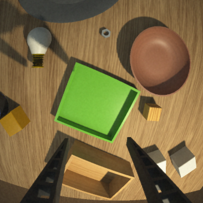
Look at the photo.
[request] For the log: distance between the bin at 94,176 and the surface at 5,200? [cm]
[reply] Around 255.0 centimeters.
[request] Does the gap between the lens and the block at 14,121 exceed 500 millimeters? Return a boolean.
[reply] False
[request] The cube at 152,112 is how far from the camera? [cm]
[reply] Around 26.1 centimeters.
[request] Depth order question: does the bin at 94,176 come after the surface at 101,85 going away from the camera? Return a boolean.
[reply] True
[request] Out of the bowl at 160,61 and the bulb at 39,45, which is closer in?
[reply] The bulb.
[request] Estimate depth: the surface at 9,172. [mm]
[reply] Around 328 millimeters.
